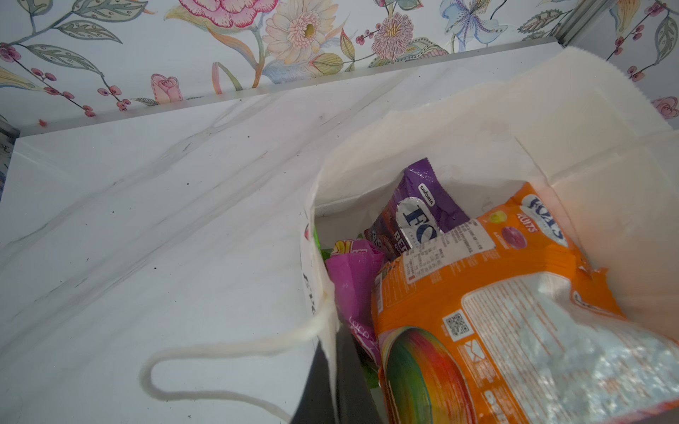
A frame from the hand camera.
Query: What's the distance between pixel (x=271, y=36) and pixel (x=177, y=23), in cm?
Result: 14.2 cm or so.
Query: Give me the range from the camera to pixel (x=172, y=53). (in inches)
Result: Around 15.7 in.
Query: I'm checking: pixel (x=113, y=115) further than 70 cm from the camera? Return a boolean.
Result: false
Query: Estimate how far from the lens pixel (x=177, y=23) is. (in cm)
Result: Close to 36.8 cm.
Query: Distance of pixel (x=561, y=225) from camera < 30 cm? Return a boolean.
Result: true
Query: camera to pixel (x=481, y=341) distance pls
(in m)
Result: 0.120 m from the camera.
